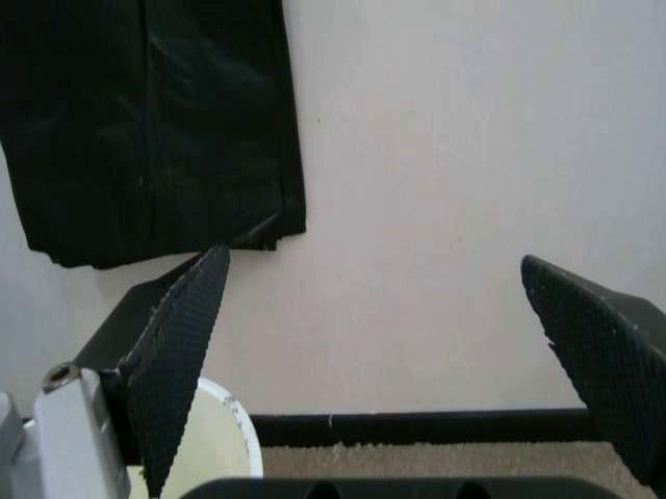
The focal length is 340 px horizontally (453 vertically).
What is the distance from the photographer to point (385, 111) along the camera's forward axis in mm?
459

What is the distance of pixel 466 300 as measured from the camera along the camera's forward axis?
53.1cm

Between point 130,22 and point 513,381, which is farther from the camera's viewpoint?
point 513,381

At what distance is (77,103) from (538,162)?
59.5cm

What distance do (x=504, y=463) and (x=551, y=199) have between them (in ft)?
1.095

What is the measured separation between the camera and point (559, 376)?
56.2cm

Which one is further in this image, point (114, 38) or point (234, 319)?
point (234, 319)

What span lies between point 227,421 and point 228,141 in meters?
0.260

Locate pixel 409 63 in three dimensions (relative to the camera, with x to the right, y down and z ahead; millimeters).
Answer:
(104, -183, 441)

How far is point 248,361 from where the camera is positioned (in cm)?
57.6

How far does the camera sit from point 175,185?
439 millimetres

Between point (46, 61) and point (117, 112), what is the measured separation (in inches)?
3.07

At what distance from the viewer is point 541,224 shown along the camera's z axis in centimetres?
49.4

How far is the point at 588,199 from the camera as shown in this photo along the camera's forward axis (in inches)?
18.95

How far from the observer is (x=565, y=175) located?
47.3cm

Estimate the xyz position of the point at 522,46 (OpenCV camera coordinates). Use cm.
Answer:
(24.7, -19.6, 43.0)

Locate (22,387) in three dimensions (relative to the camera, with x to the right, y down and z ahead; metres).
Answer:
(-0.554, 0.184, 0.608)

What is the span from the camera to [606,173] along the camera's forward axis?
47.0 cm

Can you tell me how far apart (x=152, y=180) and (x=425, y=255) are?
1.266 ft

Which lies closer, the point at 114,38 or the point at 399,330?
the point at 114,38

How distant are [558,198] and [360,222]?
0.931 ft
